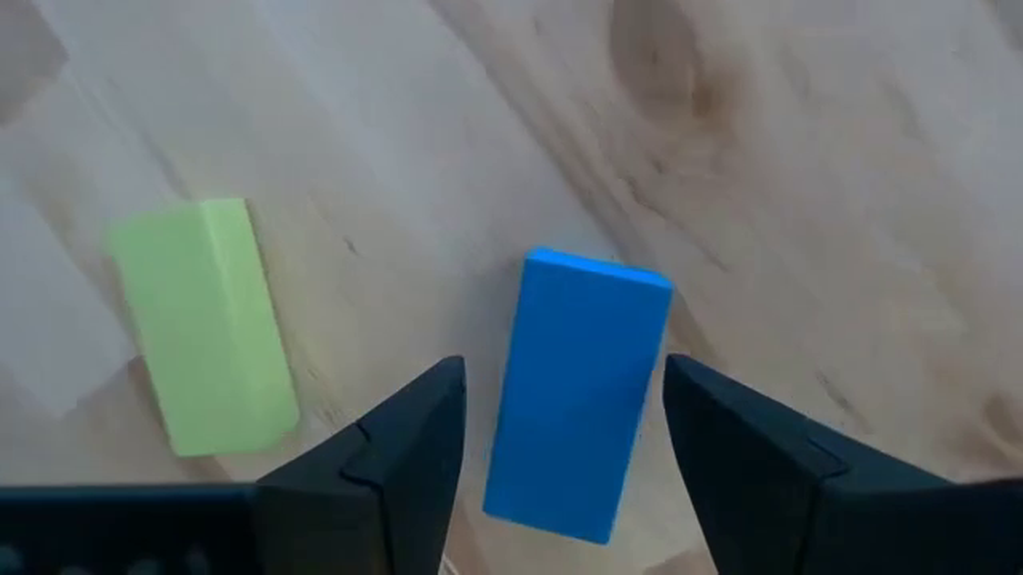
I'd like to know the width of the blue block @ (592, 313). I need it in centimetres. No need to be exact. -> 3 centimeters
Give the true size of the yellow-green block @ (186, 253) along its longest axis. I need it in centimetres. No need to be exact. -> 6 centimeters
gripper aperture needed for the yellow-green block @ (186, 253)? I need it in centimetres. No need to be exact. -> 3 centimeters
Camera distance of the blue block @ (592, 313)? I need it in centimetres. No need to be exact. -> 11 centimeters
